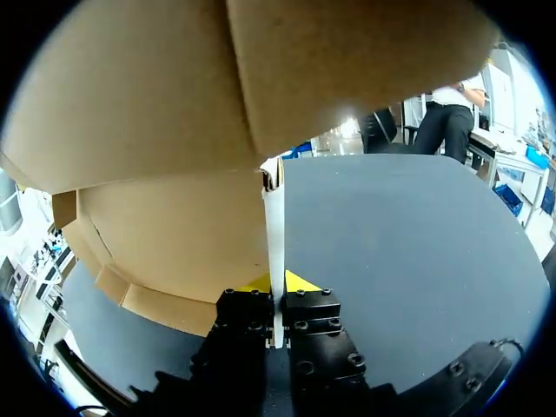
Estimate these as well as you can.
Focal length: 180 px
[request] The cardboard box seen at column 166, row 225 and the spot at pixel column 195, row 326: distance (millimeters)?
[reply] 94
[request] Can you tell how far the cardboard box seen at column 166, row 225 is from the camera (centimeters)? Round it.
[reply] 11
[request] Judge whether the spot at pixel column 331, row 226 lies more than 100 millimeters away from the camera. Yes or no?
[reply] Yes.
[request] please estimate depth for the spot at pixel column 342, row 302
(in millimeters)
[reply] 155
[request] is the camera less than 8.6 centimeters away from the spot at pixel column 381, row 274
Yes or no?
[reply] No.
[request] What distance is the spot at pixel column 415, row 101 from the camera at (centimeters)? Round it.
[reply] 187
